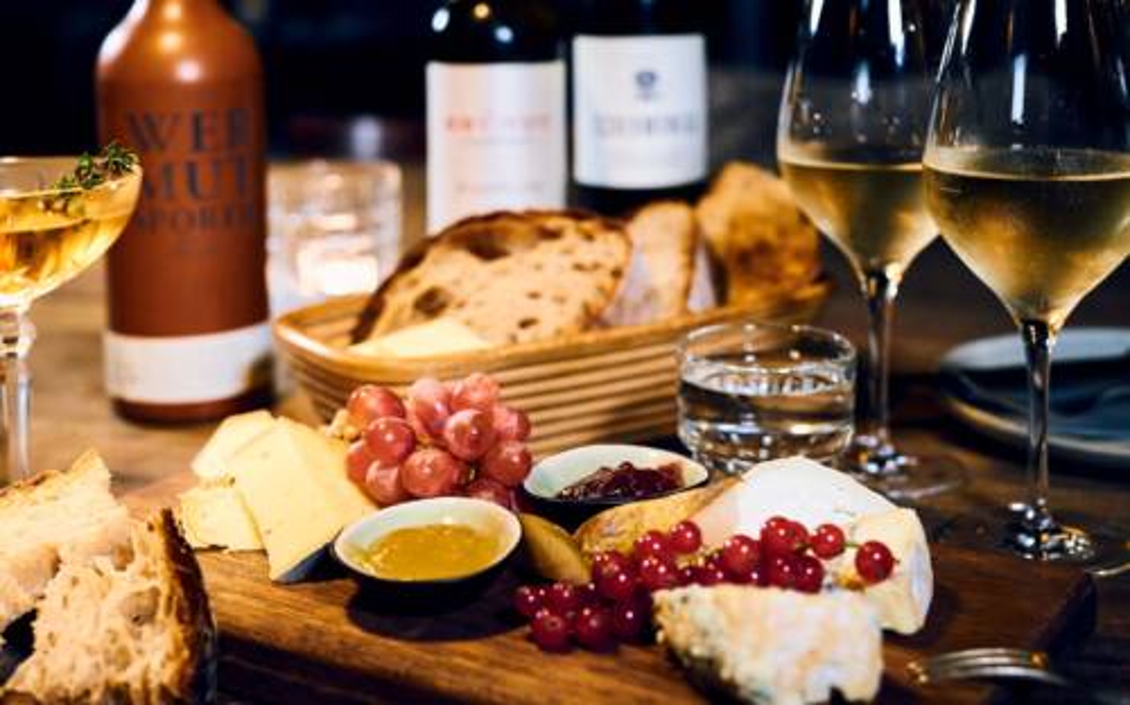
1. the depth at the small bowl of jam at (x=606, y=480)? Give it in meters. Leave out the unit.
0.961
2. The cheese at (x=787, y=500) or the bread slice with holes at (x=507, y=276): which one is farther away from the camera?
bread slice with holes
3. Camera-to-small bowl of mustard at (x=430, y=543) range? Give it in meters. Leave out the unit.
0.901
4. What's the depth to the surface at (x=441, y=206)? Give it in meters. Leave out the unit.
1.269
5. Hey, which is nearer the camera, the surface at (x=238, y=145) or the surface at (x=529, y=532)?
surface at (x=529, y=532)
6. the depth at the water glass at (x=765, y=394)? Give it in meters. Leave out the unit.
1.047
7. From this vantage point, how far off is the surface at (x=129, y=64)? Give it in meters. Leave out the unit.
1.145
